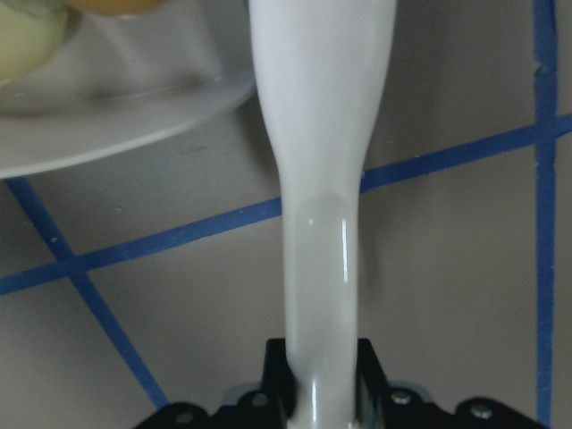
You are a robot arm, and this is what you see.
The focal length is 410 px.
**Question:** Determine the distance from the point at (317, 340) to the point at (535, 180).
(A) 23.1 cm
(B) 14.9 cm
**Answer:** (B) 14.9 cm

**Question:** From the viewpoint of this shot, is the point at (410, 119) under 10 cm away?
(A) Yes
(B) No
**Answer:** (B) No

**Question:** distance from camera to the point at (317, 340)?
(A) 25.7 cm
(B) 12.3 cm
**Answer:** (B) 12.3 cm

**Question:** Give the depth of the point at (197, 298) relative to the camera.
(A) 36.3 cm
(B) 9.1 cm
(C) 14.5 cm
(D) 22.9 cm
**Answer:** (D) 22.9 cm

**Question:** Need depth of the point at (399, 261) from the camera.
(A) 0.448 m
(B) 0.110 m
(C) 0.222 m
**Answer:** (C) 0.222 m

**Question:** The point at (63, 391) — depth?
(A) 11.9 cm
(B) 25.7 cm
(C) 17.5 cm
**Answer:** (B) 25.7 cm

